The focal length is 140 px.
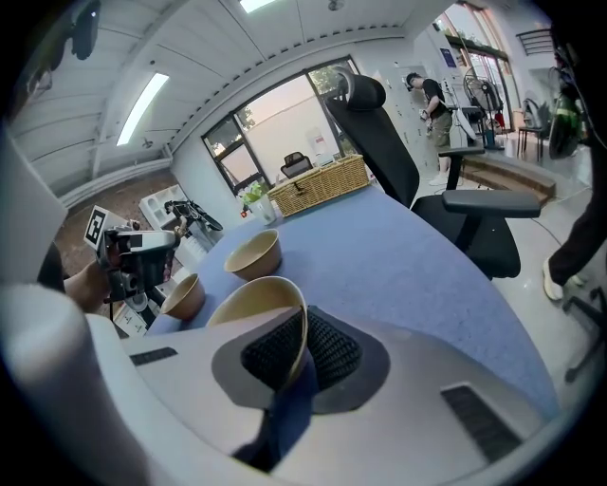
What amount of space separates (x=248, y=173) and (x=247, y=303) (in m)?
3.547

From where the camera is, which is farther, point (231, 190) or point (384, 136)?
point (231, 190)

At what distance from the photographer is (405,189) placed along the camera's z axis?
47.1cm

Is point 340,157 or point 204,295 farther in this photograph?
point 340,157

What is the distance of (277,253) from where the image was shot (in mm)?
242

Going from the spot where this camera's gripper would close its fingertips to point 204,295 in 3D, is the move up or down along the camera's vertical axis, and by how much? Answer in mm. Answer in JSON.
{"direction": "down", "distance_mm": 71}

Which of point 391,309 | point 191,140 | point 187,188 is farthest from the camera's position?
point 187,188

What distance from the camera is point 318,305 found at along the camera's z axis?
15.7 centimetres

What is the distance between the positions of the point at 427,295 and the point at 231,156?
3.806 m

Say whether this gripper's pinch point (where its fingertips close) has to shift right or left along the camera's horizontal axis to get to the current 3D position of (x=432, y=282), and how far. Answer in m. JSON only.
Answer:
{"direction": "right", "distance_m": 0.136}

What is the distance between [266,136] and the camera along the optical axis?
2582 millimetres

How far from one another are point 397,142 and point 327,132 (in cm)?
255.5

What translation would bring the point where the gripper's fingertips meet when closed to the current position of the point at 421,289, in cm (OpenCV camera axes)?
(12.2, -0.2, 0.9)

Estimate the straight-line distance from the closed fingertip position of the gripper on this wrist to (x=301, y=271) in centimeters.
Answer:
11.5

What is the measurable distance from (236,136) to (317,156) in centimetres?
192.5

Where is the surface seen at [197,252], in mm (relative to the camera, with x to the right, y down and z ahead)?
(-2135, 287, 2440)

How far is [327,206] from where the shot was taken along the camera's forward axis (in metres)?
0.399

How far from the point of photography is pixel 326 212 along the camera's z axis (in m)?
0.372

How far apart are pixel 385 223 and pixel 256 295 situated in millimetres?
224

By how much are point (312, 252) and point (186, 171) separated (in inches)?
167.98

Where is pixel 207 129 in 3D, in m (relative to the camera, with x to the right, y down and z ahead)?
(-2.185, -2.423, 2.348)

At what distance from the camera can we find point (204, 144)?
2515 millimetres

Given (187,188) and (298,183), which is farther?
(187,188)

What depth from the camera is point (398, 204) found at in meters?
0.252

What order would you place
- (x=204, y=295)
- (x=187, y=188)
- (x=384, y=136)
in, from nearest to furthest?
(x=204, y=295)
(x=384, y=136)
(x=187, y=188)

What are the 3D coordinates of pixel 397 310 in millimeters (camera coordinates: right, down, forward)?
(86, 68, 112)

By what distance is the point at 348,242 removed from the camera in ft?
0.752
